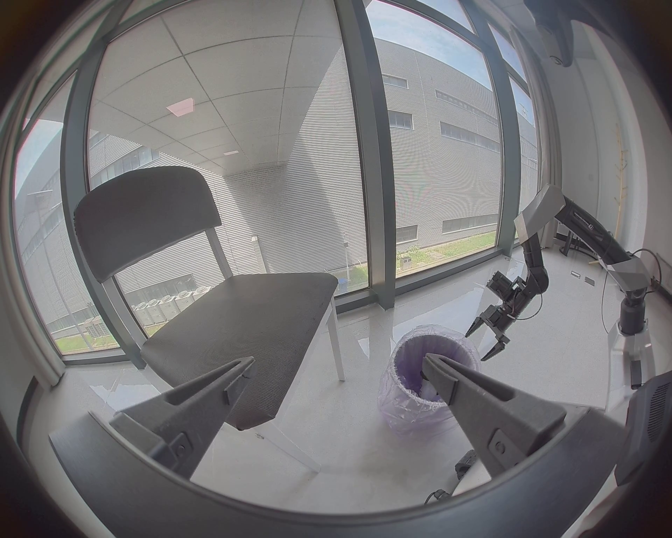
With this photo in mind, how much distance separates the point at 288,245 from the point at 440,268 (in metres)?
1.018

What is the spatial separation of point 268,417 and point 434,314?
923mm

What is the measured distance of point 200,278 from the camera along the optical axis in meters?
0.742

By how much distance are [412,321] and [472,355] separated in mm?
483

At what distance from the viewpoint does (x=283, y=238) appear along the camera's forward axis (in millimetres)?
815

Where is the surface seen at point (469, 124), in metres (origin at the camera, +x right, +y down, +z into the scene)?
(0.927, -1.006, 0.855)

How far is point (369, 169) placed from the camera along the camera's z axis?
0.743m

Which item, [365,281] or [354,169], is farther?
[365,281]

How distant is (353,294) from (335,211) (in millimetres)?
469

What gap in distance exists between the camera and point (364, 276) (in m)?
1.027

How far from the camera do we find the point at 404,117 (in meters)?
0.743

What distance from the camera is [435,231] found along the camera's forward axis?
1.075m

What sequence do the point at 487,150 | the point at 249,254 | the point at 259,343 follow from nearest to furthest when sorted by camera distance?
the point at 259,343 < the point at 249,254 < the point at 487,150

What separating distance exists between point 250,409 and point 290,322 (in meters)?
0.154

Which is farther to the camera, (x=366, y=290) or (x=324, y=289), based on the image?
(x=366, y=290)

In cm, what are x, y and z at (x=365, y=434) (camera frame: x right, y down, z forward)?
(9.0, 49.6, 42.8)

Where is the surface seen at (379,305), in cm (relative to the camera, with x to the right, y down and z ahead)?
(24.9, 20.1, 100.9)

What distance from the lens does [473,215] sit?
1.139m

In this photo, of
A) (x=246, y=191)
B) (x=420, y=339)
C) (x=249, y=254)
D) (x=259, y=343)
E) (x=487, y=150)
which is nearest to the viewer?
(x=259, y=343)

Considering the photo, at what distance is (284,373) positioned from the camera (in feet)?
0.708

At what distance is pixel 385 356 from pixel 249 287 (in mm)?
588

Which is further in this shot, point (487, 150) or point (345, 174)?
point (487, 150)

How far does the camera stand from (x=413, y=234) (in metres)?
1.027
